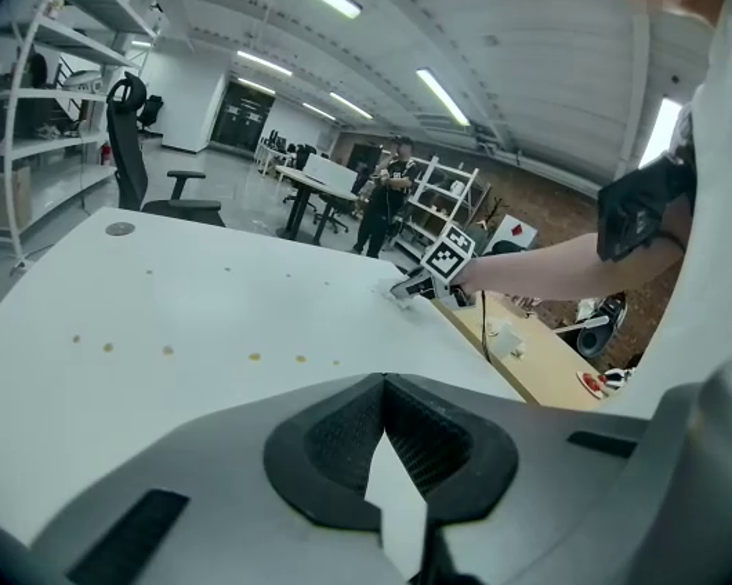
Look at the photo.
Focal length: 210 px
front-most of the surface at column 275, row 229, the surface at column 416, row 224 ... surface at column 275, row 229
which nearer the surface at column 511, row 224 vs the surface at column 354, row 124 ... surface at column 511, row 224
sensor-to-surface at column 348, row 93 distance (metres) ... 3.72
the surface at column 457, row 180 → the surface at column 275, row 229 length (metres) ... 3.31
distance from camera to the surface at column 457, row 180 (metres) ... 3.40
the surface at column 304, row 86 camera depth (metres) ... 3.82
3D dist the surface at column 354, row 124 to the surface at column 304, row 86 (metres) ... 1.71
